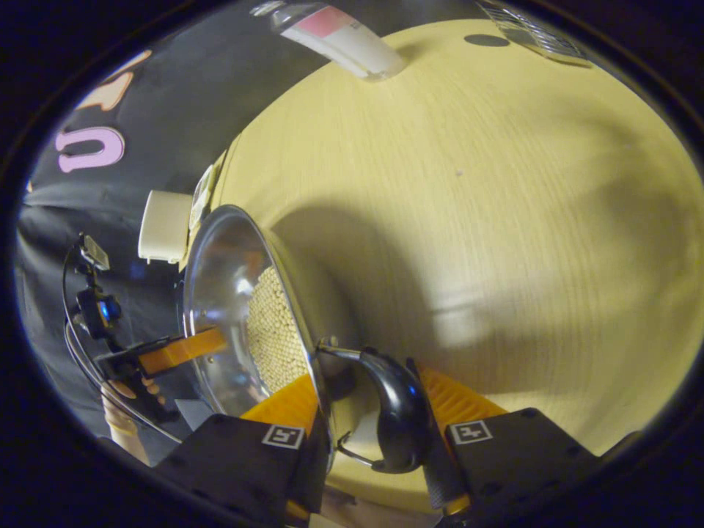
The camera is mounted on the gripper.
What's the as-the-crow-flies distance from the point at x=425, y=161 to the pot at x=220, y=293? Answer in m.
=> About 0.282 meters
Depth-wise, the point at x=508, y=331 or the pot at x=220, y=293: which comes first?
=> The point at x=508, y=331
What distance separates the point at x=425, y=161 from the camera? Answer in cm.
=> About 15.1 centimeters
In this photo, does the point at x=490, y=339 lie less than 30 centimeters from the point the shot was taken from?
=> Yes
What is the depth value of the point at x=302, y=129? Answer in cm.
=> About 25.7 centimeters
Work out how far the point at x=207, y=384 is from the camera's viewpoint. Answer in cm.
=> About 24.1 centimeters
